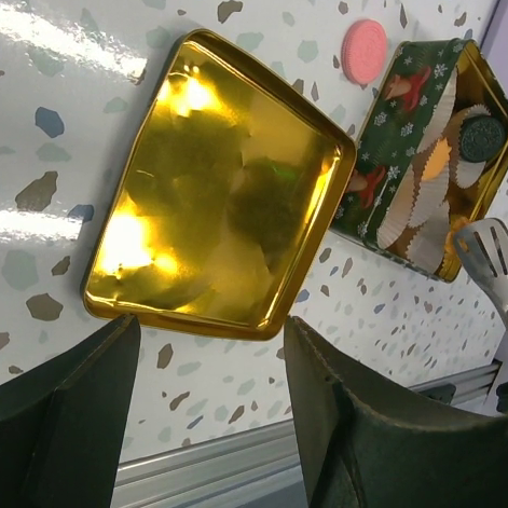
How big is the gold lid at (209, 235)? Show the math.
True size ~ 17.9 cm
Edge pixels: (170, 329), (276, 75)
Apparent size = sqrt((276 - 170)**2 + (329 - 75)**2) = 275 px
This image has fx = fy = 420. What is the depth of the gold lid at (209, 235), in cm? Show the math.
Distance from the camera = focal length * true size / apparent size = 420 * 17.9 / 275 = 27.3 cm
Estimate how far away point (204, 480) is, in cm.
37.8
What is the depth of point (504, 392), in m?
0.405
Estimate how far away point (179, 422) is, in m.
0.337
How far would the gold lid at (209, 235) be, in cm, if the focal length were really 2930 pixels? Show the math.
Distance from the camera = focal length * true size / apparent size = 2930 * 17.9 / 275 = 190.7 cm
